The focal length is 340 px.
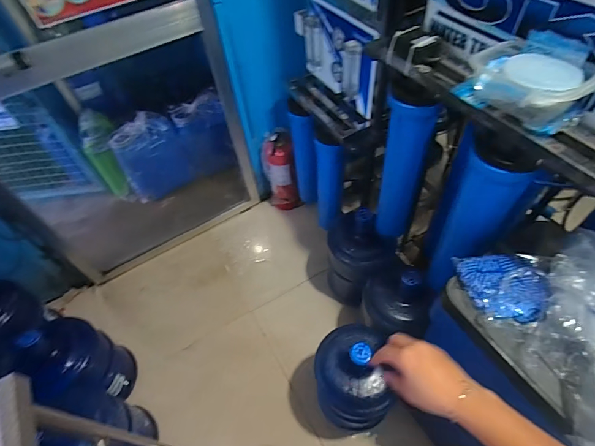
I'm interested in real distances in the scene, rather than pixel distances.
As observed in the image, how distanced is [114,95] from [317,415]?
1.98 metres

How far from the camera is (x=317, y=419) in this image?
50.08 inches

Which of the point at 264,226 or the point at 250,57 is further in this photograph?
the point at 264,226

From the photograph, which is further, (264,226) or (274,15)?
(264,226)

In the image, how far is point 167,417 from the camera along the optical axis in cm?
131.7

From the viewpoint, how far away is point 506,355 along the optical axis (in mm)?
594

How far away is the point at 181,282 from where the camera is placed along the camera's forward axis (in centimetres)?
160.7

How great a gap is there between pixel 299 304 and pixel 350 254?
41.8 centimetres

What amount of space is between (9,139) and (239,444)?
186.9 centimetres

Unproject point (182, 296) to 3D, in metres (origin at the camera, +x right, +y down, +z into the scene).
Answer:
(-0.522, 0.335, 1.564)

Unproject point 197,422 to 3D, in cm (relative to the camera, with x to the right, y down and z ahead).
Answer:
(-38.2, 76.3, 131.9)

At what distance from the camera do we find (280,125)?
156.6 cm

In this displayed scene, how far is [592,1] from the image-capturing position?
1.614 ft

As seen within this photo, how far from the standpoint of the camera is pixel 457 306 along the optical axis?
0.66 meters

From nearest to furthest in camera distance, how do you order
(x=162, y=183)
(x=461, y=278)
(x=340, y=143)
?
(x=461, y=278) → (x=340, y=143) → (x=162, y=183)

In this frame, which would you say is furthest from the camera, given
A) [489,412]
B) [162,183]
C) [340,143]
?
[162,183]

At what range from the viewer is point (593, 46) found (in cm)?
52.5

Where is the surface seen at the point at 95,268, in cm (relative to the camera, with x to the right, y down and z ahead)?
(-97.9, 22.1, 167.0)

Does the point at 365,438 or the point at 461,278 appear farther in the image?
the point at 365,438

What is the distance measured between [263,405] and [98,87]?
1.87m

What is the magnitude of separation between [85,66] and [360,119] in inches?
39.13

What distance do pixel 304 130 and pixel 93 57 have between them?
31.47 inches

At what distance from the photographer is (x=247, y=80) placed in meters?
1.36
